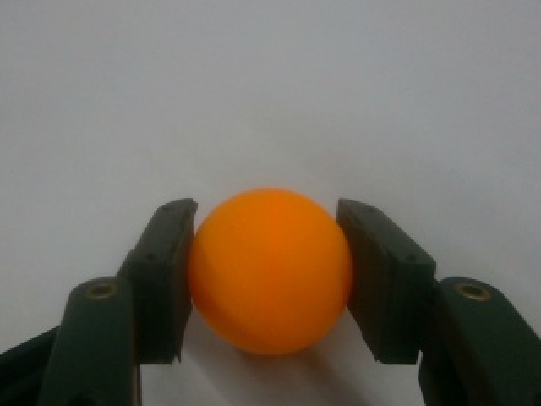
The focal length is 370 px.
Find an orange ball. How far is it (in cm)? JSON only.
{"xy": [269, 259], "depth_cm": 7.6}
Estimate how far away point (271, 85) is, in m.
0.170
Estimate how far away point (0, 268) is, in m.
0.123
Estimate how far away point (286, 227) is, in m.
0.079
